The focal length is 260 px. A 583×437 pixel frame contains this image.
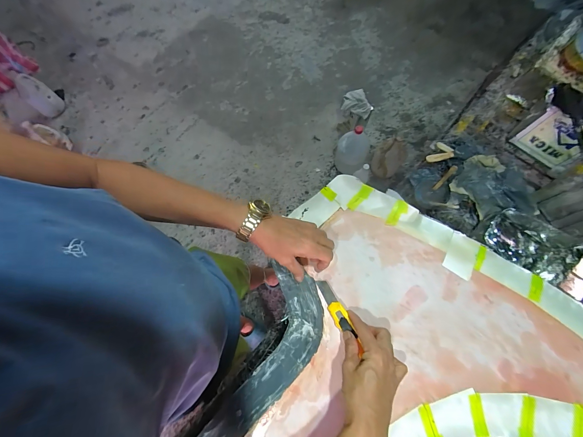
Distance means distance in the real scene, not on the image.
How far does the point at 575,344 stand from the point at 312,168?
1261 mm

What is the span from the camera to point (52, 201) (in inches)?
9.07

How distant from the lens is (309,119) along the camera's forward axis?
1666mm

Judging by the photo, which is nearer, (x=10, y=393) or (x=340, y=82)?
(x=10, y=393)

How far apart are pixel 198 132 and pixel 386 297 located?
157.8 cm

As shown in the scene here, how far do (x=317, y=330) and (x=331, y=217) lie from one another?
0.200 metres

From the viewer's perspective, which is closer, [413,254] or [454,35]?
[413,254]

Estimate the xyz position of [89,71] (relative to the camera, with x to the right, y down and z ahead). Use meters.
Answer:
(-1.298, -0.940, 1.660)

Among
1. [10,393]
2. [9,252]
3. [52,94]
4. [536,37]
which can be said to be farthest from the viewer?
[52,94]

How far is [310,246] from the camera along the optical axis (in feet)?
1.243

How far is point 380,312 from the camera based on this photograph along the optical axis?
16.77 inches

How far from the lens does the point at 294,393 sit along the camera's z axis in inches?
15.55

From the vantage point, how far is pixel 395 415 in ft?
1.244

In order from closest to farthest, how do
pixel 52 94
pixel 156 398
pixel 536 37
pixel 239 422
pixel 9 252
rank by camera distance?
pixel 9 252
pixel 156 398
pixel 239 422
pixel 536 37
pixel 52 94

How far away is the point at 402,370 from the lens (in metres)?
0.366

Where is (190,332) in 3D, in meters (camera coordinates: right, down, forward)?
(-0.128, 0.144, 0.327)

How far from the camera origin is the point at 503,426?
1.211 feet

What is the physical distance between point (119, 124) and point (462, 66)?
2315mm

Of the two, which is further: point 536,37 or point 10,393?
point 536,37

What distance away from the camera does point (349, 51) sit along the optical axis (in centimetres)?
183.7

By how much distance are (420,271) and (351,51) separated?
1.891 metres

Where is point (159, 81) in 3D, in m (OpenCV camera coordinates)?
(-0.853, -0.886, 1.671)

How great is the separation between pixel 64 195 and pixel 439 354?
0.527 m
